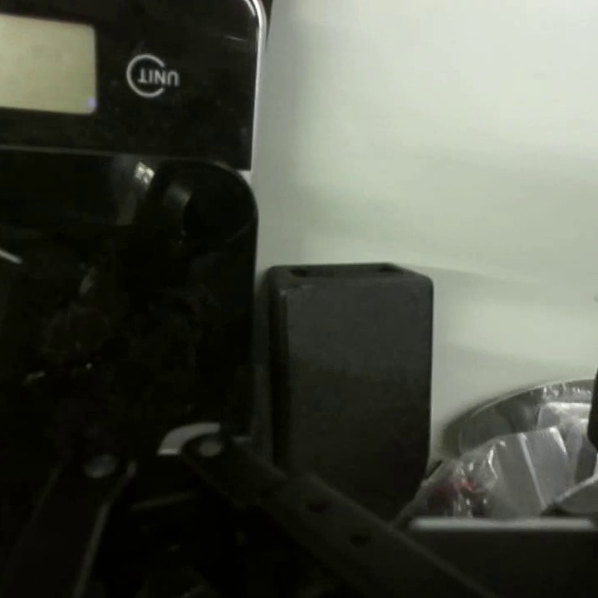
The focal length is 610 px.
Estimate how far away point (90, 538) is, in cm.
8.9
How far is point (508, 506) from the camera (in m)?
0.204
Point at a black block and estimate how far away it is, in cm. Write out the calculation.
Position in the image: (349, 310)
Opposite edges: (272, 391), (429, 391)
Size in pixels = 429 - 272 = 157 px
True size ≈ 4.6 cm
Depth = focal length · true size / size in pixels = 610 · 4.6 / 157 = 17.9 cm
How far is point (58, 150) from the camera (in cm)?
15.4
